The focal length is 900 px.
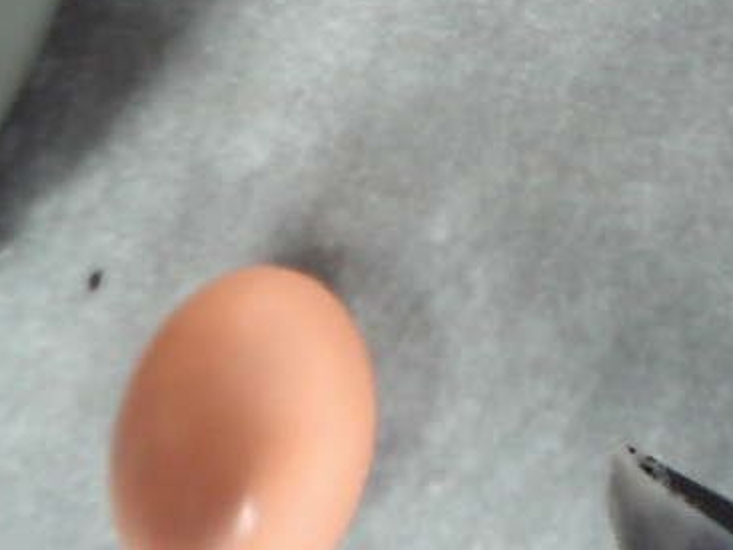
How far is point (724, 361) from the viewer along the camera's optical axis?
6.49 inches

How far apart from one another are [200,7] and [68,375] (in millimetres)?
77

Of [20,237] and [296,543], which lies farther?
[20,237]

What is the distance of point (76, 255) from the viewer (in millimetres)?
176

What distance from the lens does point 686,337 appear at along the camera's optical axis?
0.166m

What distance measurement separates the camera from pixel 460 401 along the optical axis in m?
0.168

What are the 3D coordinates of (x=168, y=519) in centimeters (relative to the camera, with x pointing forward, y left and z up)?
(13.8, 3.1, -3.8)

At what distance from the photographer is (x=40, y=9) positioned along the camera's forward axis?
0.495 ft

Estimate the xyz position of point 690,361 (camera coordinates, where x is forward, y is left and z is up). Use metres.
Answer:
(0.165, -0.058, -0.015)

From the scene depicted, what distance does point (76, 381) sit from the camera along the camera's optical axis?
0.572ft

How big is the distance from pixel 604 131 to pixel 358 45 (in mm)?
49

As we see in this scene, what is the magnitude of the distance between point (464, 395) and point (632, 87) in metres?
0.065

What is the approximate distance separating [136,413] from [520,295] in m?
0.073

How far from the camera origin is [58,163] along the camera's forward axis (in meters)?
0.178

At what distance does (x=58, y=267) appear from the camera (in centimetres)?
17.6

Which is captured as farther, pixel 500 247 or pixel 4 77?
pixel 500 247

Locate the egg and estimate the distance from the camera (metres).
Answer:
[244, 445], 0.137 metres

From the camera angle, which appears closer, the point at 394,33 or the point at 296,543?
the point at 296,543
